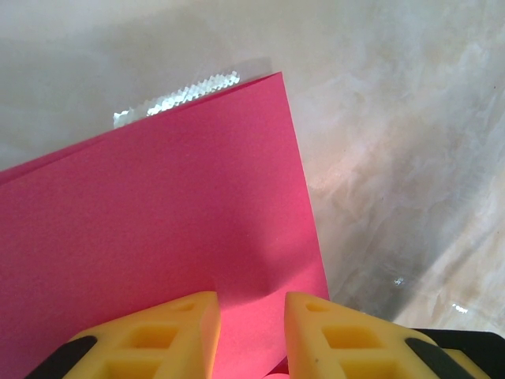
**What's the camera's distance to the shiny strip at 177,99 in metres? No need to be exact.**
about 0.07 m

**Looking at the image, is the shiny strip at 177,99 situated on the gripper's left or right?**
left

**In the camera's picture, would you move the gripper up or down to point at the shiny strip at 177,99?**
up

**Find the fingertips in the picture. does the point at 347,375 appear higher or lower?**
lower

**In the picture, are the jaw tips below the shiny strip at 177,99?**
yes

